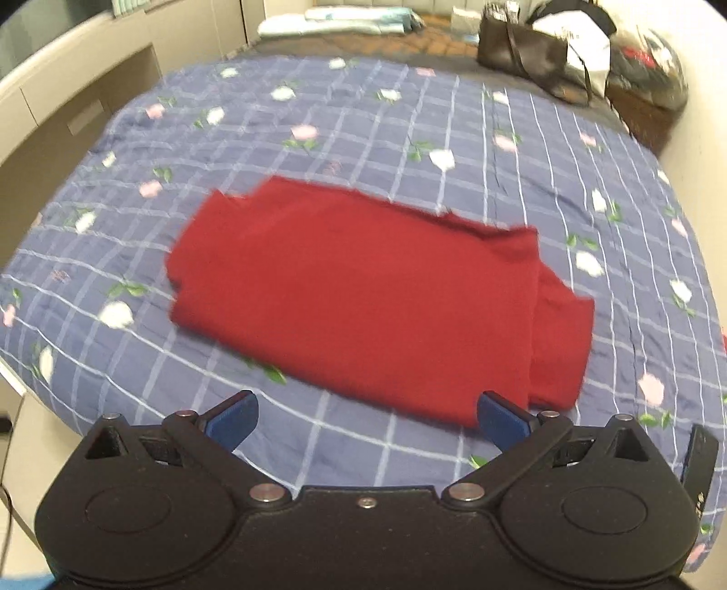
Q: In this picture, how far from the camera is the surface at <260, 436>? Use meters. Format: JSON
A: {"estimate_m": 0.311}
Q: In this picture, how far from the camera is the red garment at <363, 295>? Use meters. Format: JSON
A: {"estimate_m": 0.381}
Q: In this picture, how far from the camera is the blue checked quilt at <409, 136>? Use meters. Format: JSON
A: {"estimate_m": 0.558}
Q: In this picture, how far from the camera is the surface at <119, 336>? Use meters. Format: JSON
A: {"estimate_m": 0.360}
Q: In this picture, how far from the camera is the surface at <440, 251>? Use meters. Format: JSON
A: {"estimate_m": 0.414}
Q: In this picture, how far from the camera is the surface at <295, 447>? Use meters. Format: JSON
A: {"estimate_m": 0.305}
